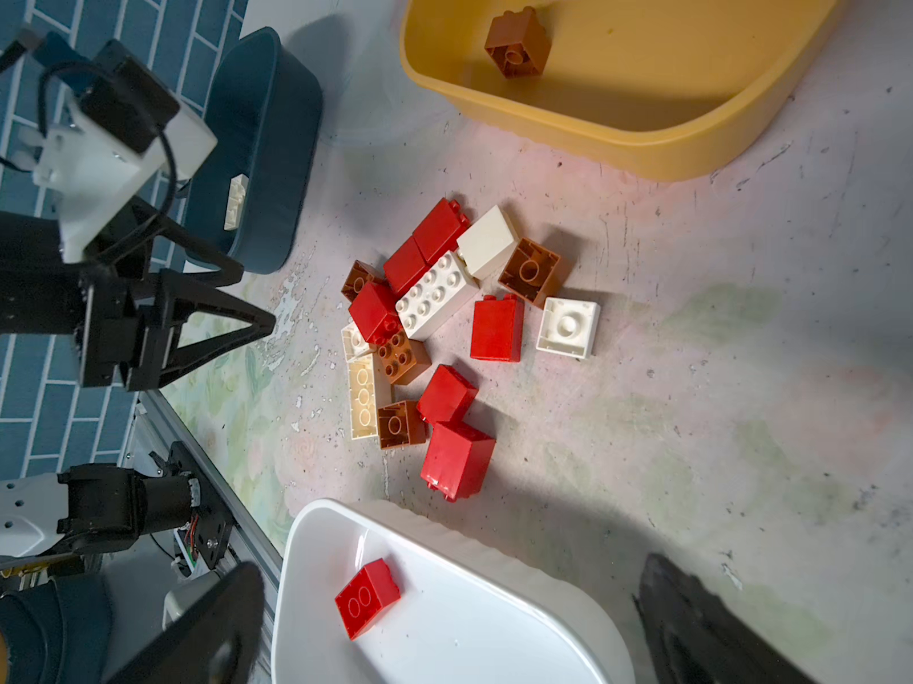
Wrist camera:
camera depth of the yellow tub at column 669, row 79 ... 228 mm
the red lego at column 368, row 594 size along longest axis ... 53 mm
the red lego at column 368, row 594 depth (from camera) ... 295 mm
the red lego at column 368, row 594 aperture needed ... 32 mm
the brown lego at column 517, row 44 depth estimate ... 259 mm
